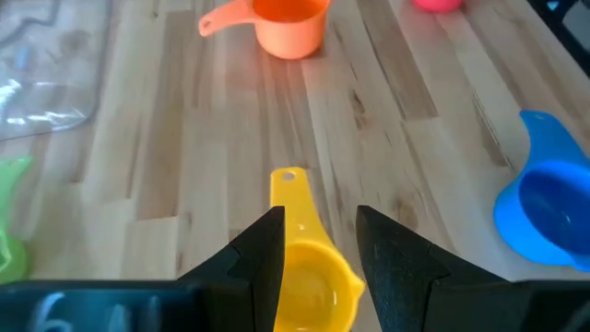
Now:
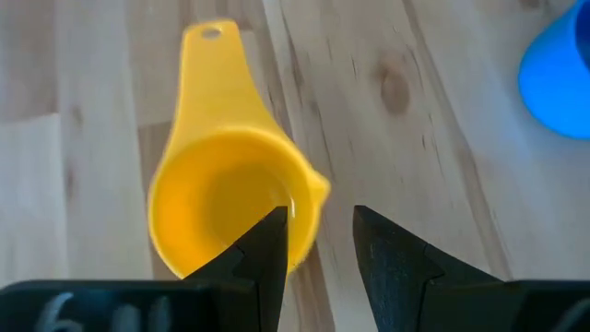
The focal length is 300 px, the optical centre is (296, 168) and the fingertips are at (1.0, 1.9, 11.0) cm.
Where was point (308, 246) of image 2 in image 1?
[348, 328]
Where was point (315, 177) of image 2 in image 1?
[356, 279]
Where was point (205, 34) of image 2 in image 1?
[284, 177]
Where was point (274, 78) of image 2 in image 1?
[323, 204]
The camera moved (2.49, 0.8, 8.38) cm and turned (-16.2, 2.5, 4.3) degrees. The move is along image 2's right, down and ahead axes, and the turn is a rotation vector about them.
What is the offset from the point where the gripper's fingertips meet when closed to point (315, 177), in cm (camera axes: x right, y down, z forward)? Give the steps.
In image 1: (356, 279)
Lens distortion: small
Corrected for the turn = (356, 279) rotated by (16.2, -2.5, -4.3) degrees = (344, 185)
Shift in x = 344 - 315 = 29 px
Pixels from centre = 344 - 296 = 48 px
Depth = (focal length * move right - pixels from centre * move ahead) / shift = (300 * 2.49 - 48 * 8.38) / 29 = (747 - 402.24) / 29 = 344.76 / 29 = 11.9 cm
Right of the camera = (x - centre x) * depth / focal length = (315 - 296) * 11.9 / 300 = 0.8 cm
Down from the camera = (y - centre y) * depth / focal length = (177 - 168) * 11.9 / 300 = 0.4 cm
From the fingertips = (right, down, depth) - fingertips = (0.8, 0.4, 11.9) - (1.0, 1.9, 11.0) = (-0.2, -1.5, 0.9) cm
Would closing now pinch that exact spot? maybe
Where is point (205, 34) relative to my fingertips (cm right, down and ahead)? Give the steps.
In image 1: (284, 177)
Lens distortion: small
Corrected for the turn = (284, 177) rotated by (16.2, -2.5, -4.3) degrees = (268, 92)
Shift in x = 268 - 205 = 63 px
Pixels from centre = 268 - 296 = -28 px
Depth = (focal length * move right - pixels from centre * move ahead) / shift = (300 * 2.49 - (-28) * 8.38) / 63 = (747 - (-234.64)) / 63 = 981.64 / 63 = 15.6 cm
Right of the camera = (x - centre x) * depth / focal length = (205 - 296) * 15.6 / 300 = -4.7 cm
Down from the camera = (y - centre y) * depth / focal length = (34 - 168) * 15.6 / 300 = -7.0 cm
From the fingertips = (right, down, depth) - fingertips = (-4.7, -7.0, 15.6) - (1.0, 1.9, 11.0) = (-5.7, -8.9, 4.6) cm
Would closing now pinch that exact spot? no
